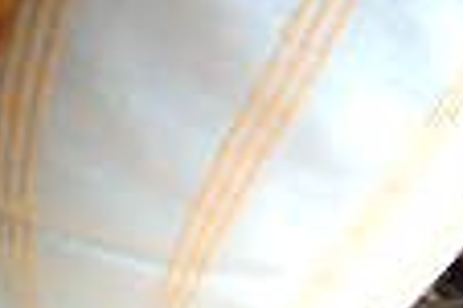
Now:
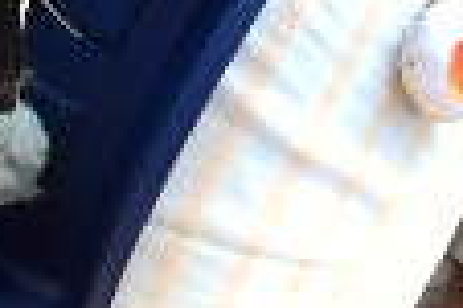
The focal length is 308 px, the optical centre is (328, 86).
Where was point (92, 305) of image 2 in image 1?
moved
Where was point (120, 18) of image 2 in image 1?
out of view
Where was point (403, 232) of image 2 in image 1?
[389, 179]
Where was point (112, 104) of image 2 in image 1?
out of view
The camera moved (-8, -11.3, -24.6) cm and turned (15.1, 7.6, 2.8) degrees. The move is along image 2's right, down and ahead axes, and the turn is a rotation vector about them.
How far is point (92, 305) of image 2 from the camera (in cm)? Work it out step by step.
Same point in image 1: it moved, so can't triangulate
Depth by eye ≈ 10.8 cm
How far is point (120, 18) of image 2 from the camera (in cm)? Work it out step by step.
Same point in image 1: out of view, so can't triangulate
Depth by eye ≈ 18.0 cm
